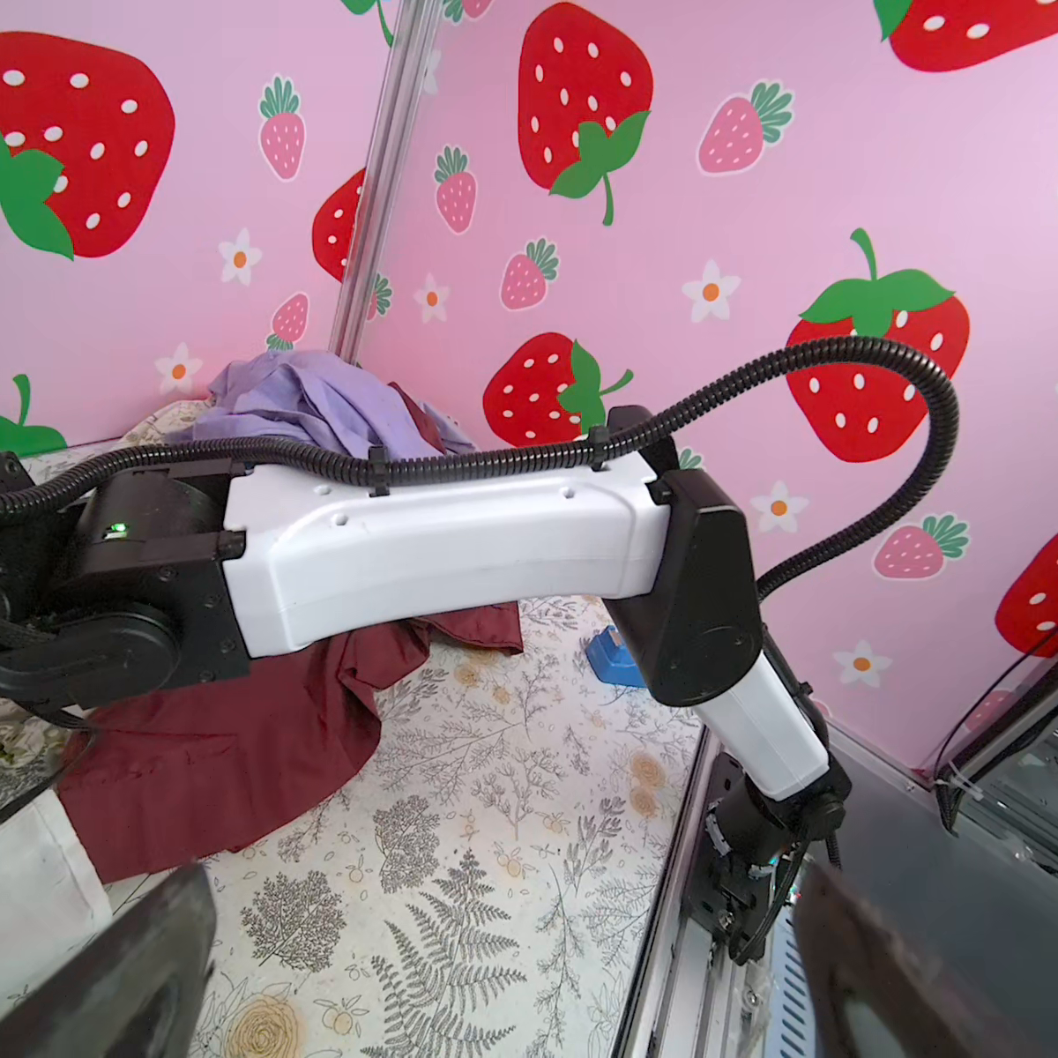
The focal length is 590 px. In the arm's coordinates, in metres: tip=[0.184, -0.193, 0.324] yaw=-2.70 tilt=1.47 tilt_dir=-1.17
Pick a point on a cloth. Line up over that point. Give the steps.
Cloth: pixel (212, 762)
Going straight down, the gripper lands: below the picture
Gap right in the picture ≈ -0.113 m
Gap up in the picture ≈ 0.220 m
Picture right, in the arm's axes = (cos(yaw), sin(yaw)) = (cos(-2.70), sin(-2.70)) = (-0.904, -0.427)
Picture up, in the arm's axes = (-sin(yaw), cos(yaw)) = (0.427, -0.904)
Move = gap right * picture right + gap up * picture up = -0.113 * (-0.904, -0.427) + 0.220 * (0.427, -0.904) = (0.196, -0.151) m
Goal = tip + move = (0.184, -0.193) + (0.196, -0.151) = (0.380, -0.344) m
Length of the move = sqrt(0.196^2 + (-0.151)^2) = 0.247 m
Lined up to begin with (within 0.02 m)? 0.247 >= 0.02, so no
